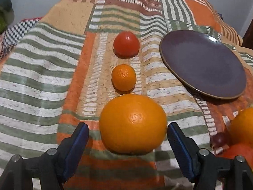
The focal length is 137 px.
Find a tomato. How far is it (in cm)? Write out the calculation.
Position in the image: (126, 44)
Opposite edges: (113, 44), (140, 44)
Apparent size = 140 - 113 = 27 px
Physical size ≈ 4.9 cm
Distance from the camera = focal length × physical size / apparent size = 137 × 4.9 / 27 = 24.9 cm
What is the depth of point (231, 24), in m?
1.377
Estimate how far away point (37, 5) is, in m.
0.880
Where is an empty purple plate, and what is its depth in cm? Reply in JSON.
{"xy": [204, 63], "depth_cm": 23.2}
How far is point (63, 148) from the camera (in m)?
0.074
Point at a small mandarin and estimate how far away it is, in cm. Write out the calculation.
Position in the image: (124, 77)
Opposite edges: (111, 80), (136, 76)
Apparent size = √((136 - 111)² + (80 - 76)²) = 25 px
Physical size ≈ 3.4 cm
Distance from the camera = focal length × physical size / apparent size = 137 × 3.4 / 25 = 18.6 cm
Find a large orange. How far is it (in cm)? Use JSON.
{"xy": [133, 124], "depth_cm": 10.5}
